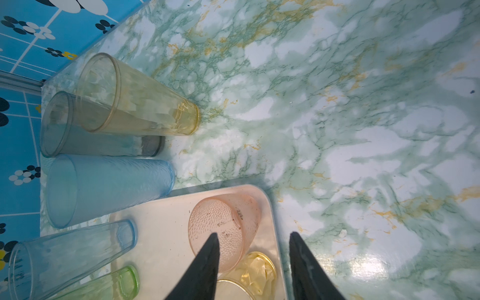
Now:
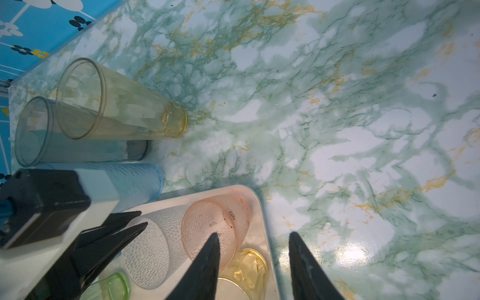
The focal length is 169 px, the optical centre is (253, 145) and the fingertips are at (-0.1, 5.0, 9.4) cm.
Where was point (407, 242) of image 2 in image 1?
[437, 258]
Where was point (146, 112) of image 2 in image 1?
[160, 107]
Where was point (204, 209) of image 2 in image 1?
[212, 208]
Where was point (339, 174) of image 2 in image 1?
[358, 178]
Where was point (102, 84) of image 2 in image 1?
[117, 78]
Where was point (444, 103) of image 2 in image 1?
out of view
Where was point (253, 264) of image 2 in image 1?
[261, 268]
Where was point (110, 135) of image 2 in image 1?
[124, 128]
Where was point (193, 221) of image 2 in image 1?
[201, 219]
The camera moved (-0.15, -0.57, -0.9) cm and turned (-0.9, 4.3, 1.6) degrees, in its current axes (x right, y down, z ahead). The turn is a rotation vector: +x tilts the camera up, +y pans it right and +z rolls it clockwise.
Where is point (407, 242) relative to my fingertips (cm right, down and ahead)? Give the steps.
Match in image 1: (437, 258)
Lens distortion: small
With the camera's turn undone = (437, 258) rotated by (0.9, -4.3, -1.6) degrees = (412, 242)
Disparity in x = 412 - 407 = 5 px, too small to triangulate
Depth by eye ≈ 19.5 cm
Right of the camera ≈ 17.8 cm
Down from the camera ≈ 10.6 cm
Offset = (right, down, depth) - fingertips = (17.8, 10.6, 19.5) - (-0.1, 5.0, 9.4) = (17.9, 5.6, 10.1) cm
Between the fingers? no
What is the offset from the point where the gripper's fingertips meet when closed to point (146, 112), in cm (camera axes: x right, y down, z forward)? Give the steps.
Match in image 1: (160, 107)
Lens distortion: small
With the camera's turn undone = (160, 107) rotated by (0.9, -4.3, -1.6) degrees = (141, 105)
Disparity in y = 105 - 112 = -7 px, too small to triangulate
Depth by eye ≈ 22.3 cm
Right of the camera ≈ -14.2 cm
Down from the camera ≈ -4.2 cm
Offset = (right, down, depth) - fingertips = (-14.2, -4.2, 22.3) - (-0.1, 5.0, 9.4) = (-14.1, -9.2, 12.9) cm
Between the fingers? no
